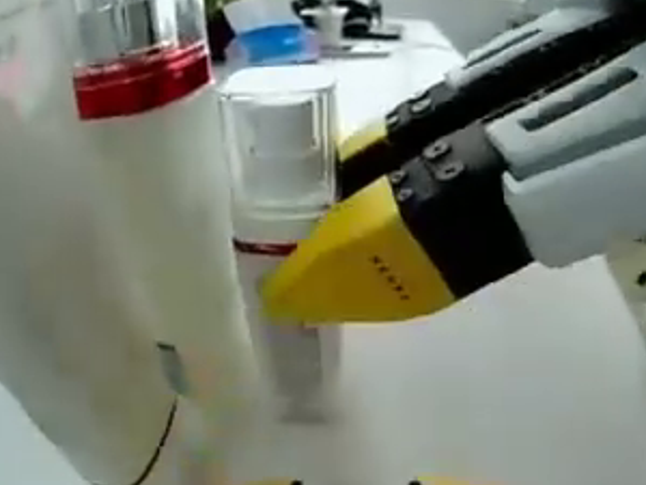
nearest pick (the spot at pixel (100,453), the spot at pixel (408,410)) = the spot at pixel (100,453)
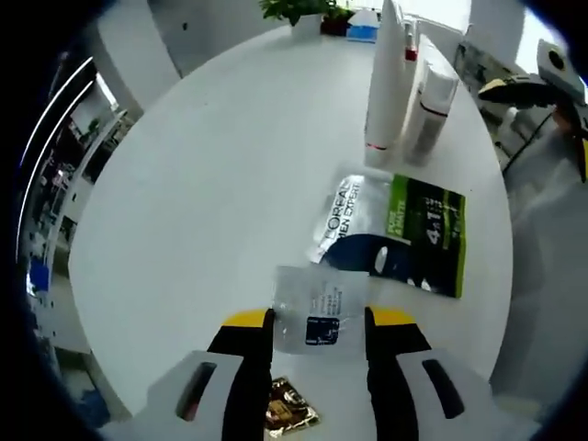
nearest pick (the white table at (202,184), the spot at pixel (224,252)) = the spot at pixel (224,252)
